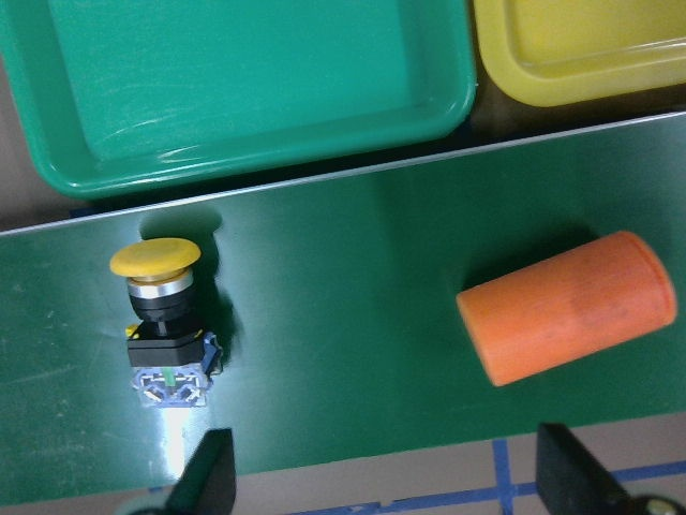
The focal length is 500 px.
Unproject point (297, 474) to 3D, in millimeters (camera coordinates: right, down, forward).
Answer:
(-34, 155, 355)

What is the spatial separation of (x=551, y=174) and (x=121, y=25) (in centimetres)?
25.0

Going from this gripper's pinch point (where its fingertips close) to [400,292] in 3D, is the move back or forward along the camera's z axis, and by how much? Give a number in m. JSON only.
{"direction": "forward", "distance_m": 0.090}

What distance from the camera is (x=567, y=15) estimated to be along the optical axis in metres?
0.28

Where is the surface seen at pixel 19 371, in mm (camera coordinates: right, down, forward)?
(-172, 60, 262)

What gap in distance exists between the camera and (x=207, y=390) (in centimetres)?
24.7

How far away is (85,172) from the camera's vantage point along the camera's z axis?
0.29 metres

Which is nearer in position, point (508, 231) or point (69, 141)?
point (508, 231)

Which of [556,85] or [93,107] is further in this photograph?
[93,107]

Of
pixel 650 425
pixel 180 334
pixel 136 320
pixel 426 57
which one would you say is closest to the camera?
pixel 180 334

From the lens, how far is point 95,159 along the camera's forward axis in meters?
0.30

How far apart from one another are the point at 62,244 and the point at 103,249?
20 millimetres

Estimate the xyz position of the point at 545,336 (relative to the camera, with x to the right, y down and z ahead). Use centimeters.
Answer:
(8.7, 3.4, 21.6)

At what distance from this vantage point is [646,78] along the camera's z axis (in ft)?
0.85

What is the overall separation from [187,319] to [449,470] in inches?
8.76

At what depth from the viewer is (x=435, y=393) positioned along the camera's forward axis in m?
0.26

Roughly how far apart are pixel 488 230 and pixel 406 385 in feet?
0.29

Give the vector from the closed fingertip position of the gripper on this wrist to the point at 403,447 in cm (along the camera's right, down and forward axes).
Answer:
(1.9, 4.4, 10.6)

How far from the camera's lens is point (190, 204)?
0.800 ft

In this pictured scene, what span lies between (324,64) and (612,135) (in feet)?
0.52

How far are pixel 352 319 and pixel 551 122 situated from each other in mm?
166

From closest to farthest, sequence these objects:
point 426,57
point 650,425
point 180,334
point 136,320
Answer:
point 180,334
point 136,320
point 426,57
point 650,425

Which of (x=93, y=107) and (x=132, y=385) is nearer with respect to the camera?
(x=132, y=385)

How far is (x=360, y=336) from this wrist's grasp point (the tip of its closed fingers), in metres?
0.10

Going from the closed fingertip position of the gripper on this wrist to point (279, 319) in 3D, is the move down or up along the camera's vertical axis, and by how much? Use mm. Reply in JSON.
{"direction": "up", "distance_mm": 26}

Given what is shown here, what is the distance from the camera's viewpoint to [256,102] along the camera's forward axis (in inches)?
11.55

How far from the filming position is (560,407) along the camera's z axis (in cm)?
25.8
